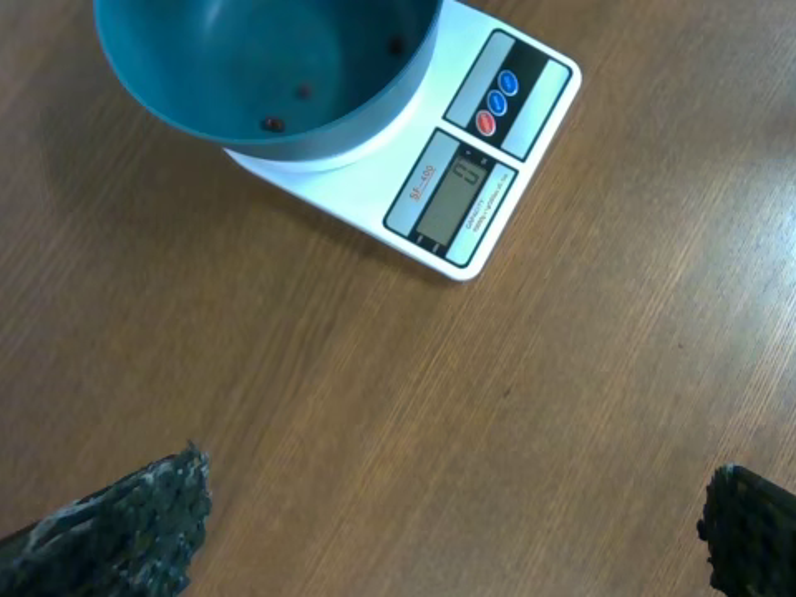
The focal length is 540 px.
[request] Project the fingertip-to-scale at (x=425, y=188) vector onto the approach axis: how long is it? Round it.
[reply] about 0.24 m
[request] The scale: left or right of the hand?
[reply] left
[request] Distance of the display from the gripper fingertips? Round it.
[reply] about 0.24 m
